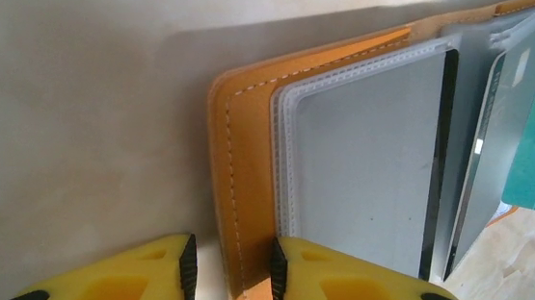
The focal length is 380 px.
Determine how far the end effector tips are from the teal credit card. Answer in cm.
13.4 centimetres.
